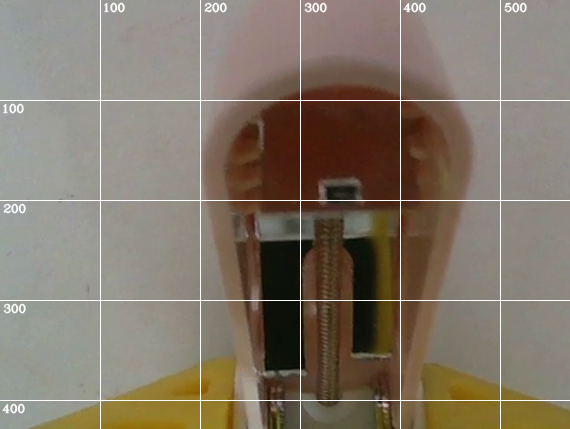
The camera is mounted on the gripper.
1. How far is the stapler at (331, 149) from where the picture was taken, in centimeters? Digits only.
6.3
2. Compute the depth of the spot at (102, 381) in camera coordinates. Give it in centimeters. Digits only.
11.0
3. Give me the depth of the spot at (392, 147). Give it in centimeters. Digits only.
6.3
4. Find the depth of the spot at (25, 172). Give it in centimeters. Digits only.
11.0
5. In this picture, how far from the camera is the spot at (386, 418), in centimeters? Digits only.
8.4
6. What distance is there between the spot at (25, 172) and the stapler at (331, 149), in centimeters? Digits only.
7.2
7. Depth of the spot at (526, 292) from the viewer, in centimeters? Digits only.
10.0
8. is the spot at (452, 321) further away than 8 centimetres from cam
Yes.
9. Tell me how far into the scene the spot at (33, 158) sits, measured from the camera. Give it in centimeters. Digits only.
11.0
